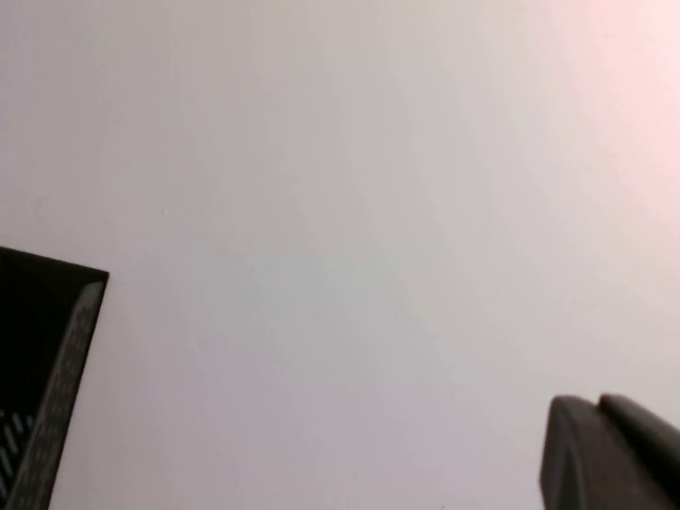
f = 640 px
<question>The point at <581, 304> closer than 100 cm to the lens?</question>
<answer>yep</answer>
<question>Let me know the depth of the point at <602, 98>. (Unit: cm)</question>
<answer>56.9 cm</answer>
<question>Estimate how far from the lens the point at <407, 151> is. (Unit: cm)</question>
<answer>54.8 cm</answer>
<question>How far does the point at <575, 329> lie from the point of view of this shot (cm)?</question>
<answer>57.9 cm</answer>
<question>Estimate the distance from the camera to the point at <462, 238>. (Unit: cm)</question>
<answer>55.8 cm</answer>
<question>Estimate how far the point at <462, 238> lies from the point at <407, 151> in the physical scene. (Unit: cm)</question>
<answer>9.0 cm</answer>
<question>quick q: the point at <153, 208> under 80 cm from the cam?</question>
<answer>yep</answer>
<question>Camera distance of the point at <395, 360> (cm)?</question>
<answer>55.7 cm</answer>
